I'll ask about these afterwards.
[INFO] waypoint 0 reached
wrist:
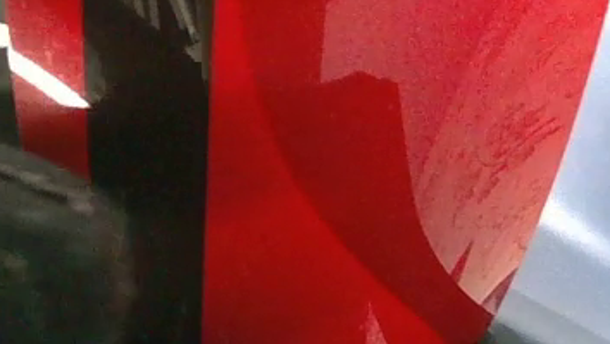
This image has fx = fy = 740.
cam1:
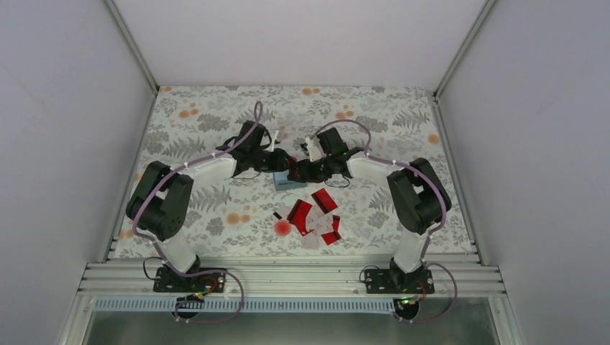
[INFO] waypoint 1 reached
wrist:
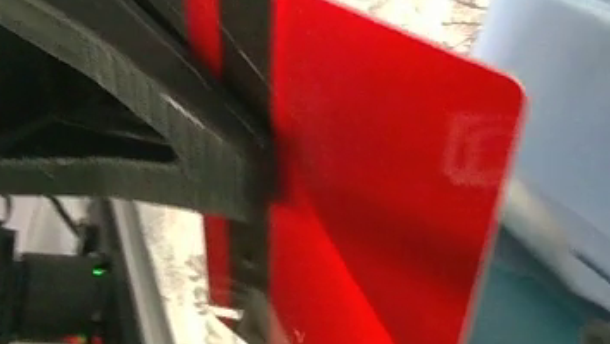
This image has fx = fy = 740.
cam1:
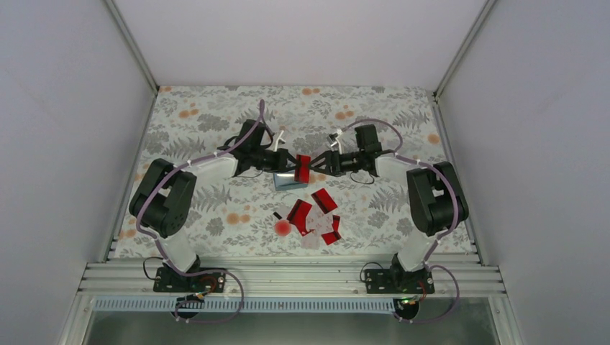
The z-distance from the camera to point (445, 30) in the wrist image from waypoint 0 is 64 mm.
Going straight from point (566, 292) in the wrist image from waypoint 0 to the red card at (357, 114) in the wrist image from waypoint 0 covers 85 mm.
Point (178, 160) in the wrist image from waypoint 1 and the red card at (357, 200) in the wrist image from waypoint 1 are 31 mm apart.
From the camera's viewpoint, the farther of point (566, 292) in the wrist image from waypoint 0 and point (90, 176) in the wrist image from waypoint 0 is point (566, 292) in the wrist image from waypoint 0.
